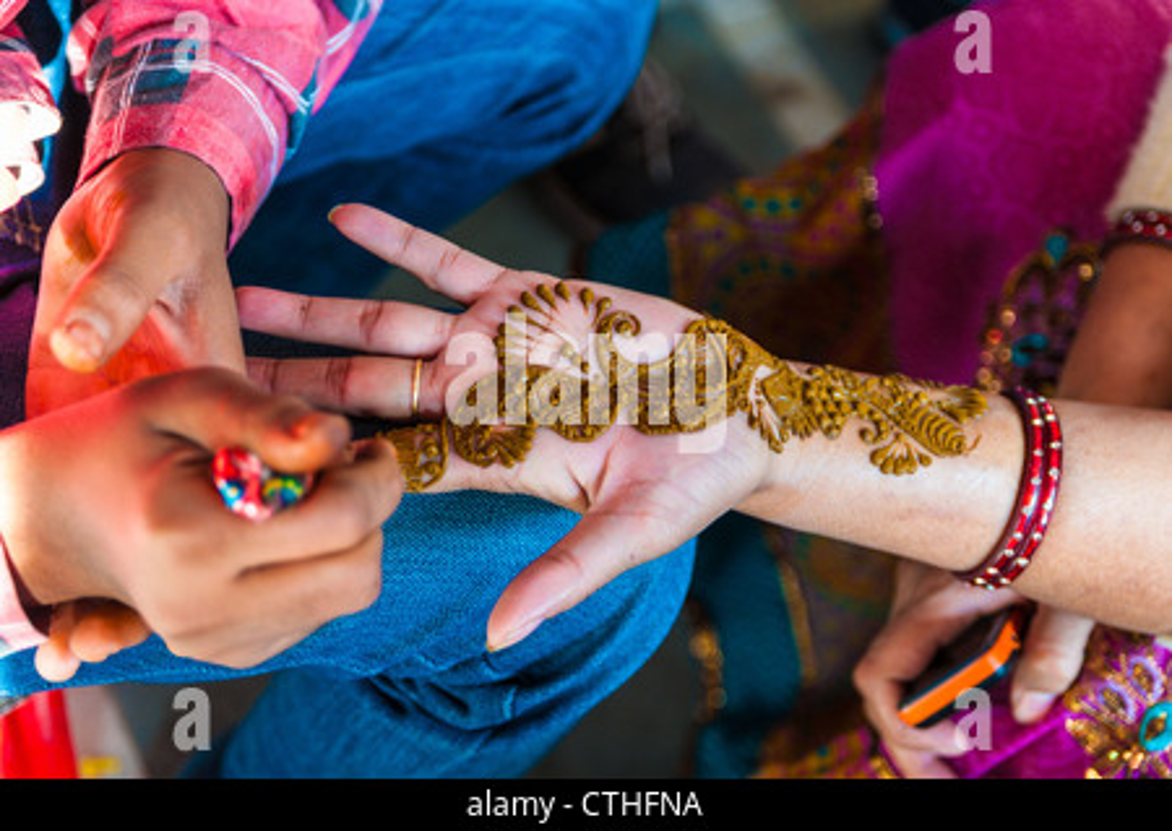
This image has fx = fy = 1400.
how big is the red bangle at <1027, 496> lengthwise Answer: 0.062 m
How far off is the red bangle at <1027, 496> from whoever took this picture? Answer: 0.458 m
